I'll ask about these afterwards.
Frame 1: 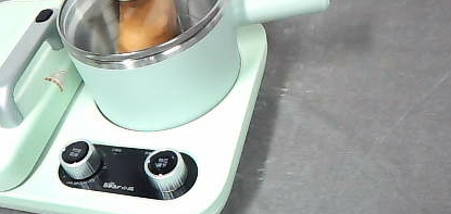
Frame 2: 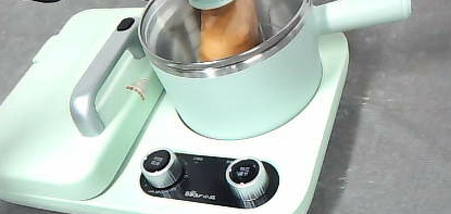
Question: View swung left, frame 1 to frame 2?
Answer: yes

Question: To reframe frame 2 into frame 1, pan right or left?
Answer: right

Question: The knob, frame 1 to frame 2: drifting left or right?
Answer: right

